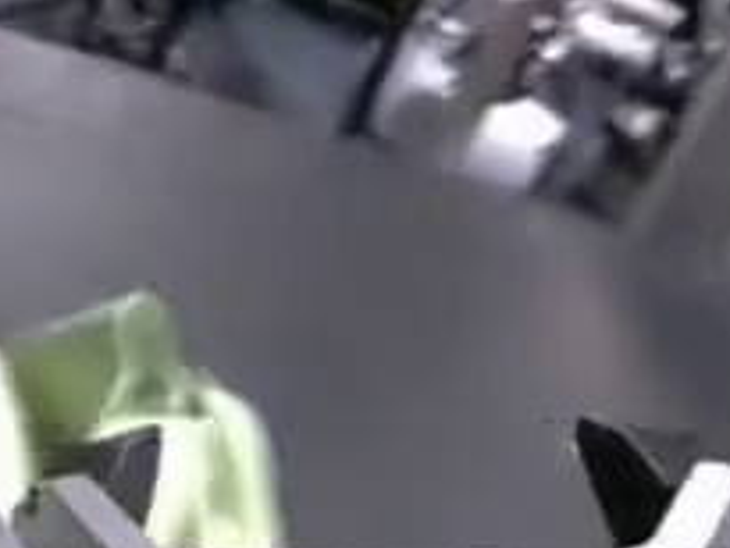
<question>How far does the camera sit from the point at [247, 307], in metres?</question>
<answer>Close to 0.472 m.</answer>
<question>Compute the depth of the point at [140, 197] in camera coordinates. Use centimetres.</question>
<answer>50.4 cm or so.</answer>
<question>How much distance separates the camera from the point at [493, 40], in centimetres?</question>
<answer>The camera is 184.7 cm from the point at [493, 40].</answer>
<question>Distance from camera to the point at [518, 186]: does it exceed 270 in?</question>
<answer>No</answer>
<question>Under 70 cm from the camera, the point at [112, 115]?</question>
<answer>Yes</answer>
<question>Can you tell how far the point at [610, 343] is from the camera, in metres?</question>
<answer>It's roughly 0.611 m from the lens.</answer>
